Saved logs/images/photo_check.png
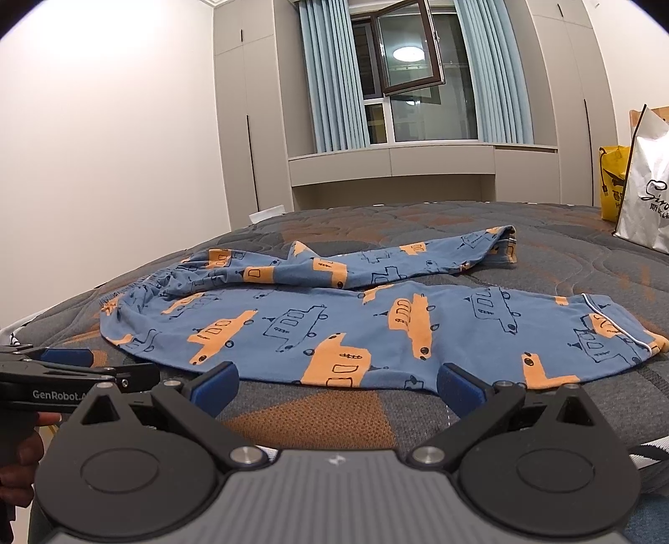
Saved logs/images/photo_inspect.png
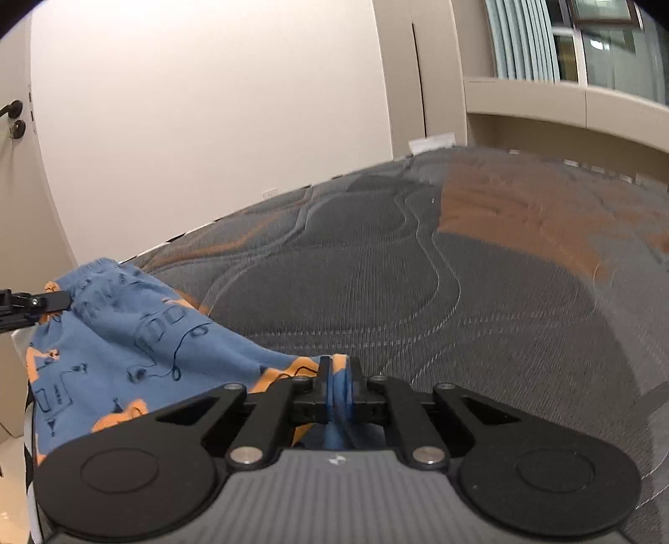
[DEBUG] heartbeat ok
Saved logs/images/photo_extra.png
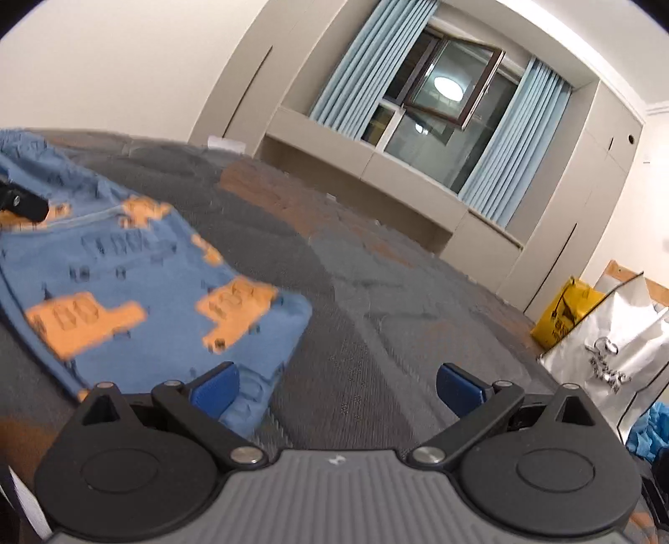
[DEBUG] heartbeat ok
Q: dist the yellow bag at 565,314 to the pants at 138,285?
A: Close to 97 centimeters.
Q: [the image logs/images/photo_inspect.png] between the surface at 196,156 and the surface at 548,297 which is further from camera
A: The surface at 196,156 sits farther back.
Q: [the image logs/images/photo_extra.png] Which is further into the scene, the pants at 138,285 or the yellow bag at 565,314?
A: The farther one is the yellow bag.
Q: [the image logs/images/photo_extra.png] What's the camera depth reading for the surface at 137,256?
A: It's 19 centimeters away.
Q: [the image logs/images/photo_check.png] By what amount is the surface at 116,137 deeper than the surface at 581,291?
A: 88 centimeters farther.
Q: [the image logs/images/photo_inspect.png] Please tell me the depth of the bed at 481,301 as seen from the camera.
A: About 26 centimeters from the camera.
